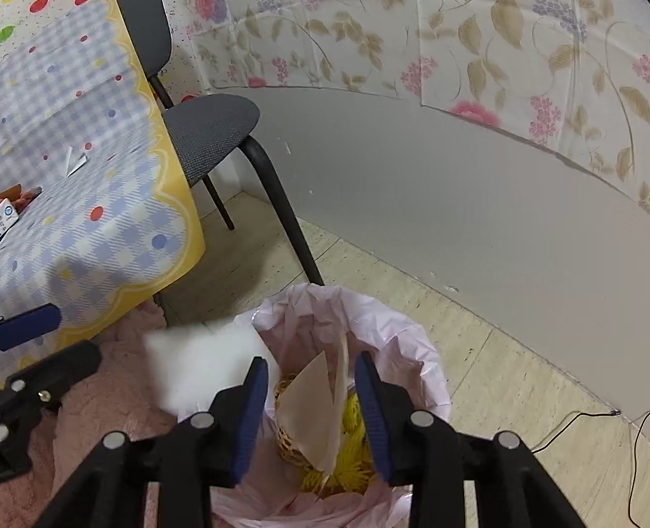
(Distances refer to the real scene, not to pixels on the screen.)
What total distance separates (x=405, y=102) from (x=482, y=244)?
272mm

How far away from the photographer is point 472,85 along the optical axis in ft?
1.037

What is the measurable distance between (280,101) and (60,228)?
541 millimetres

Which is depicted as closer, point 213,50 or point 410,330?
point 410,330

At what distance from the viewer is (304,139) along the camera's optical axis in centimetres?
63.9

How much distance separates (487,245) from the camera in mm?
470

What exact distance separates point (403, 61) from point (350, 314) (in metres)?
0.375

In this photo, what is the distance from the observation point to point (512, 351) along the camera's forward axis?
0.527 m

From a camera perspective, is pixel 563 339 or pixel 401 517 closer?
pixel 401 517

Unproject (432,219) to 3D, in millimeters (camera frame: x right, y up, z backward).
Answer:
(202, 86, -532)

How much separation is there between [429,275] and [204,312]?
0.548m

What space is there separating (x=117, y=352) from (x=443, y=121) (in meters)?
0.562

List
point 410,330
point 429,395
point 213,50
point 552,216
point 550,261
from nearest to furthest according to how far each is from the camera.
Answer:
point 429,395
point 410,330
point 552,216
point 550,261
point 213,50

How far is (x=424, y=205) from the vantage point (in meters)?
0.527

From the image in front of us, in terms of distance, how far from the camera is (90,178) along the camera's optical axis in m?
0.268

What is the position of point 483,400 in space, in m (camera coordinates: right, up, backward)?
(0.315, -0.257, -0.479)

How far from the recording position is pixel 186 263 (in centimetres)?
27.6

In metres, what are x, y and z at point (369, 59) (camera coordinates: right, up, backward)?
(0.075, 0.332, -0.394)

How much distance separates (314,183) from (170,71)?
0.578 meters

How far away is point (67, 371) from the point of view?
0.294 ft

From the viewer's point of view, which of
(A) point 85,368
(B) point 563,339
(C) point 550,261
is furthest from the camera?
(B) point 563,339

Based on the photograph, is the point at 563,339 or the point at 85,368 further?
the point at 563,339

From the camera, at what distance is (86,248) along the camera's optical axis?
0.199 m
